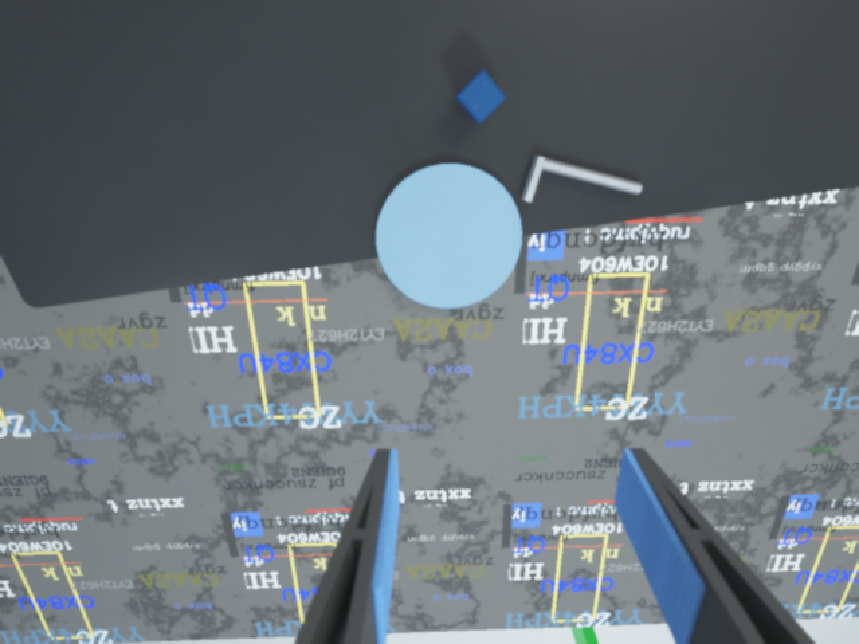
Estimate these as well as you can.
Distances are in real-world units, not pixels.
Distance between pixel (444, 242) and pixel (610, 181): 0.111 m
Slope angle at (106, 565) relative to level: 0°
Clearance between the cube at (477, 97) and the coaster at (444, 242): 0.025 m
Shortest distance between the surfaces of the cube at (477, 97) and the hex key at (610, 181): 0.039 m
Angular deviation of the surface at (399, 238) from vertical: 90°
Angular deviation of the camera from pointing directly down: 22°
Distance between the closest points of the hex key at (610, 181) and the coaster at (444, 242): 0.005 m
